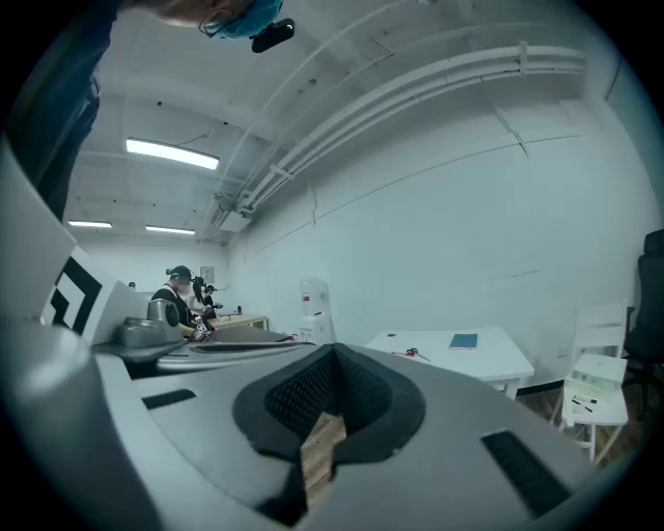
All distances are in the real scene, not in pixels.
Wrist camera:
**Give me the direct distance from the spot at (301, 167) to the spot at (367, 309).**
196 centimeters

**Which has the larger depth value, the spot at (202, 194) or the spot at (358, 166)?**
The spot at (202, 194)

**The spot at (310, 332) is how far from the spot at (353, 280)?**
79 centimeters

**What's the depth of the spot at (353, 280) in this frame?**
176 centimeters

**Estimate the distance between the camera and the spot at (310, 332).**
175 centimeters

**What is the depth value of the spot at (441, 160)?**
114 centimeters

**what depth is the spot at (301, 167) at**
186 centimeters

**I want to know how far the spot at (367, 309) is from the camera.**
163 centimeters

